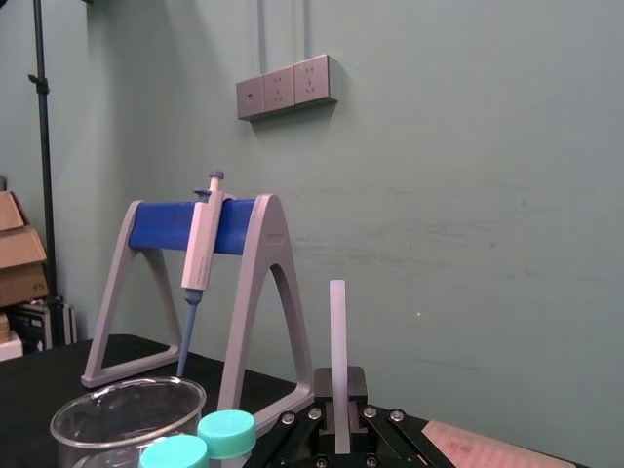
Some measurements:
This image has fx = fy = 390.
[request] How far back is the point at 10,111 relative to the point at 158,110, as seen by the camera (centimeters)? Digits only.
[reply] 72.8
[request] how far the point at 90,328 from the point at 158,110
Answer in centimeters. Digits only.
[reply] 94.0
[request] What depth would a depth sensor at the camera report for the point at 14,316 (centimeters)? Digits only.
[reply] 158.2
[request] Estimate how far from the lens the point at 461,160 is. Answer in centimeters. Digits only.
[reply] 65.9
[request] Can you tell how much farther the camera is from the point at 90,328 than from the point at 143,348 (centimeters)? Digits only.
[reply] 81.4
